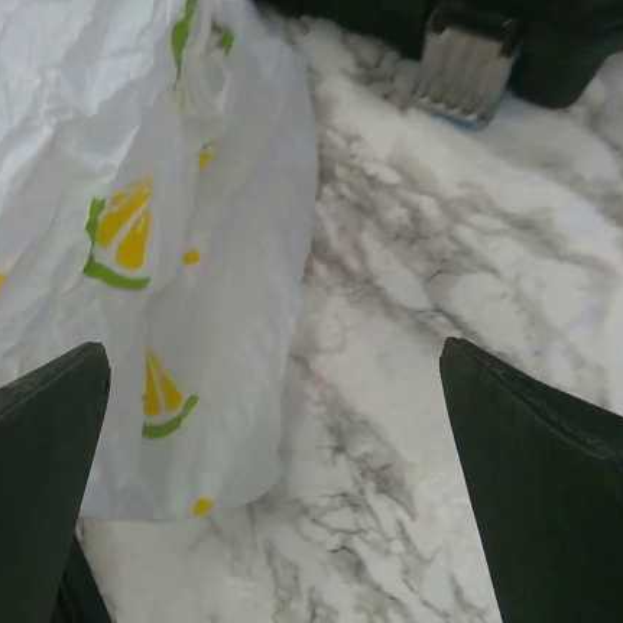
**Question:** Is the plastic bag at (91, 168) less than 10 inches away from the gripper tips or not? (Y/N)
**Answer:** Y

